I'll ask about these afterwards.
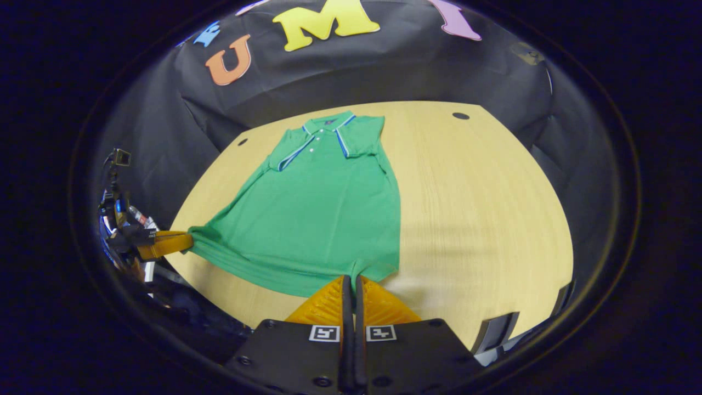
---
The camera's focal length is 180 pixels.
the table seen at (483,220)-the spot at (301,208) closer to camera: table seen at (483,220)
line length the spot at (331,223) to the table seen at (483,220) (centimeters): 23.6
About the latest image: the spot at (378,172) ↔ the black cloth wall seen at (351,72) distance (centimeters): 48.3
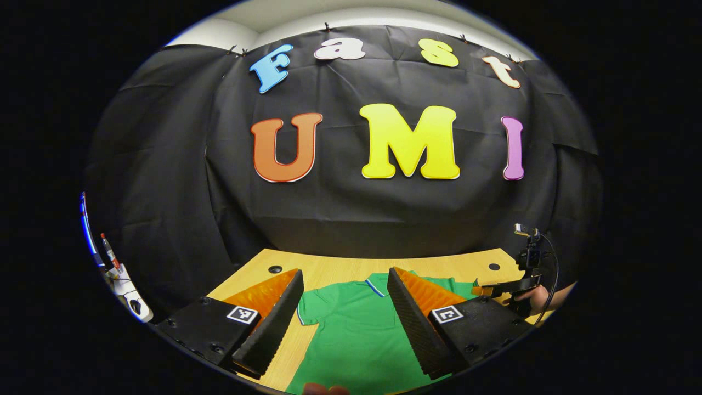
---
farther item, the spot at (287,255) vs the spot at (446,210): spot at (287,255)
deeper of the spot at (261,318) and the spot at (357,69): spot at (357,69)
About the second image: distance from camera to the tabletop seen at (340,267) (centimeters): 58.1
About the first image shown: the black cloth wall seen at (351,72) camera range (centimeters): 45.1
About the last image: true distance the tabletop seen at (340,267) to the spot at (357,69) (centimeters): 85.6
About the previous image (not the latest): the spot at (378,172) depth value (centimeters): 31.4
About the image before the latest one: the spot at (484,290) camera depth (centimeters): 14.6
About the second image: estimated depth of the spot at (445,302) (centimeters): 7.7
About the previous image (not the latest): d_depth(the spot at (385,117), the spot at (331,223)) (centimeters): 20.2
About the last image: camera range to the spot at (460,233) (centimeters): 57.2
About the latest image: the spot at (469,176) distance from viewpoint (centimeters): 51.9
